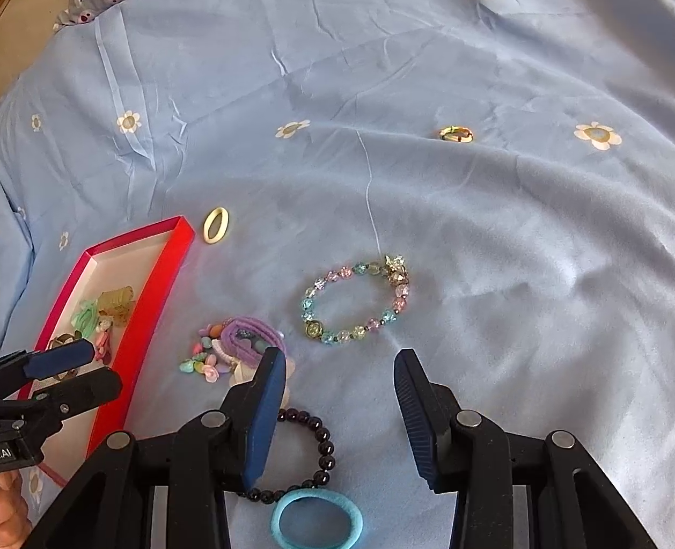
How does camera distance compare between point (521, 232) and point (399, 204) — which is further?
point (399, 204)

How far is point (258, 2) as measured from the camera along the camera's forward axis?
14.78 inches

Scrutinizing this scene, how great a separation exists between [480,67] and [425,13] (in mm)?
122

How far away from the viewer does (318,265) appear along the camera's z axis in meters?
0.229

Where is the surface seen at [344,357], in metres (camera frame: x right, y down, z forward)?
(0.004, 0.045, 0.177)

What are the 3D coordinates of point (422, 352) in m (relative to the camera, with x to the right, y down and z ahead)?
(0.043, 0.039, 0.160)

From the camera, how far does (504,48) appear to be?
0.989 feet

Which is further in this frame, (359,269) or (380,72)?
(380,72)

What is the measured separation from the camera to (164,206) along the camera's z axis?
39.6 cm

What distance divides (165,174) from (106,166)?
0.160 m

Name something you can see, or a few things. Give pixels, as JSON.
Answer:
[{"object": "blue hair tie", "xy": [316, 522]}, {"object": "dark bead bracelet", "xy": [319, 439]}, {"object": "purple hair tie", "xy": [251, 327]}, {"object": "small gold ring", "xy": [455, 134]}, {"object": "crystal bracelet", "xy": [357, 303]}]

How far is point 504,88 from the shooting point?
0.936 feet

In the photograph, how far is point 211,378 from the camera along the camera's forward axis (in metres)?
0.198

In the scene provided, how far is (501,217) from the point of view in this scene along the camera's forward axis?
0.185 metres

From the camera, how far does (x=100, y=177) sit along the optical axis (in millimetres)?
499

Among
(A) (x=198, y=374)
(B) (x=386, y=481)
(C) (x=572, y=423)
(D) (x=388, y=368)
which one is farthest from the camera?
(A) (x=198, y=374)

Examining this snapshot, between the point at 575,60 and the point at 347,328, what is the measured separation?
420 millimetres

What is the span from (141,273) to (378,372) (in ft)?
0.957
